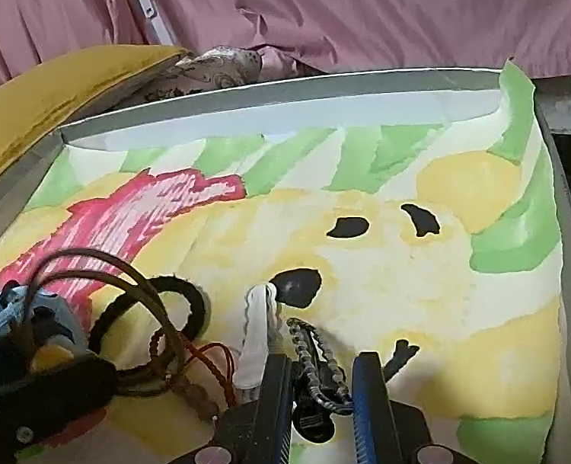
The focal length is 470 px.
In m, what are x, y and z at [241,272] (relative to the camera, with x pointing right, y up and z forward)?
(-0.019, -0.017, 0.202)

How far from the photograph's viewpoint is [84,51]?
2.625 feet

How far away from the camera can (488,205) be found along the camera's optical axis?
0.622ft

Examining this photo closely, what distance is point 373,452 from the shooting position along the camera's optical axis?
3.13 inches

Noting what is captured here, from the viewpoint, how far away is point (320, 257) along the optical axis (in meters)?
0.196

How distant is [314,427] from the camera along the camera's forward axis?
0.119m

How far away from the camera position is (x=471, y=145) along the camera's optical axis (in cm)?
22.8

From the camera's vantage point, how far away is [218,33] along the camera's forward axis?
1272 millimetres

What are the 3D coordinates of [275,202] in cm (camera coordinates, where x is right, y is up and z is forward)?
(-0.5, 1.5, 23.5)

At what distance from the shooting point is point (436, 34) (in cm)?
108.2

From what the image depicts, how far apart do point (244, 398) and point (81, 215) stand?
0.634 feet

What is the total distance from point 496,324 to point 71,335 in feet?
0.506

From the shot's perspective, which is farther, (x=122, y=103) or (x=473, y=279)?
(x=122, y=103)

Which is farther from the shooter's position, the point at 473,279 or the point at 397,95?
the point at 397,95

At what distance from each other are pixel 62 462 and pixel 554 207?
20.3 cm

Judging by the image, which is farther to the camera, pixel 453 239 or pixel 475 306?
pixel 453 239

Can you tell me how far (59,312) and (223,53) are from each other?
92.2 cm
